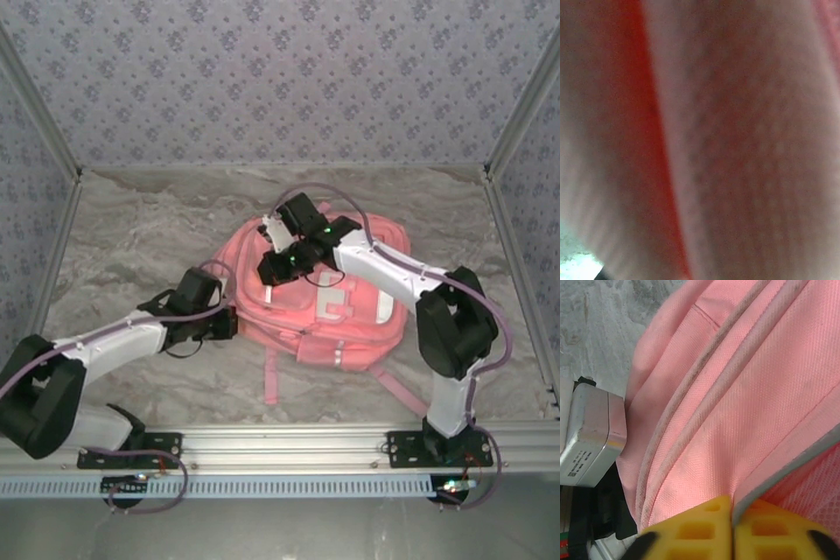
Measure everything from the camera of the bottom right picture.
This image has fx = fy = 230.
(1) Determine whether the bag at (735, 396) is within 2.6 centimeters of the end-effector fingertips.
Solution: No
